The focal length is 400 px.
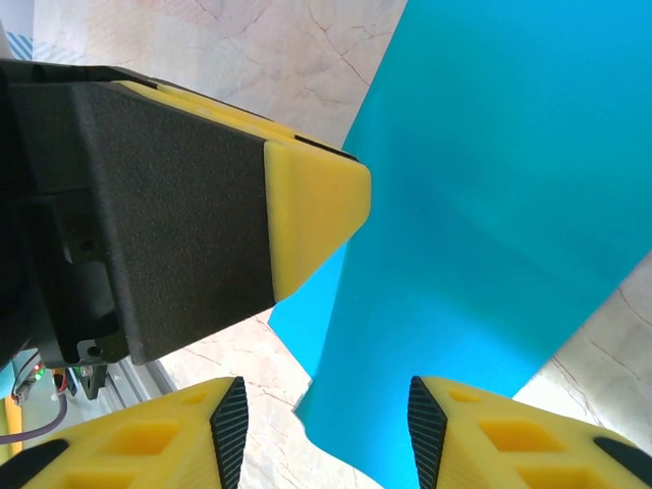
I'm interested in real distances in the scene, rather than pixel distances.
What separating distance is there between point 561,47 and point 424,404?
94 mm

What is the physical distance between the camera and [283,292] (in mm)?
89

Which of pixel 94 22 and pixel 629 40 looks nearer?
pixel 629 40

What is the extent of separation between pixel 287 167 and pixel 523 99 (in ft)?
0.236

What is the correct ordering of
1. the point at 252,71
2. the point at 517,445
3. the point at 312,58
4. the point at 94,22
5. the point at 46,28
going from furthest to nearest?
the point at 46,28, the point at 94,22, the point at 252,71, the point at 312,58, the point at 517,445

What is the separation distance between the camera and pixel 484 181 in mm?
116

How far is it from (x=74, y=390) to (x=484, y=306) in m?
0.449

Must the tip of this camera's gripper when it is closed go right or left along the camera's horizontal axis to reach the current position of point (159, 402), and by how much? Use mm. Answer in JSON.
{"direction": "left", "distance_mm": 32}

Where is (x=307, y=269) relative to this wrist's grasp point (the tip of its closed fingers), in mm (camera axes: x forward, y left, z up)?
(-1, 5, 30)

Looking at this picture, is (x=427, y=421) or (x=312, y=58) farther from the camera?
(x=312, y=58)

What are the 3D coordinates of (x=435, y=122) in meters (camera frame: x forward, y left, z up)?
(0.126, -0.036, 0.039)

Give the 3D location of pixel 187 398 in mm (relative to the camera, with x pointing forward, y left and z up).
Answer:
(78, 26, -30)

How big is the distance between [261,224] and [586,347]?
8.7cm

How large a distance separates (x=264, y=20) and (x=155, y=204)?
143 millimetres

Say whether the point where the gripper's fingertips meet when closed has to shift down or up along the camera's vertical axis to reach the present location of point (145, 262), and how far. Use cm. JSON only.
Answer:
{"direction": "up", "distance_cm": 3.2}

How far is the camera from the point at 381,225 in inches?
5.61

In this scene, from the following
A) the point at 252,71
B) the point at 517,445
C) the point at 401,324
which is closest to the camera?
the point at 517,445

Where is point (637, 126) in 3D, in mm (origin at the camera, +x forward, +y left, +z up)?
(91, -72, 27)

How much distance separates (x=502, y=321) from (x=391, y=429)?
6.0cm

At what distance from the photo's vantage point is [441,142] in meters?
0.125

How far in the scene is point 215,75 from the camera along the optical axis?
8.35 inches

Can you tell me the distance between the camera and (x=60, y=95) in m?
0.072

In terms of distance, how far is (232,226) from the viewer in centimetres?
8.0

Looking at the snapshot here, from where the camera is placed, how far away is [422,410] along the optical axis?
3.18 inches

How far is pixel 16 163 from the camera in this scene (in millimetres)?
76

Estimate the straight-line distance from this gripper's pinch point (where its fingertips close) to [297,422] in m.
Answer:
0.098

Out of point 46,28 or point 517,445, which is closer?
point 517,445
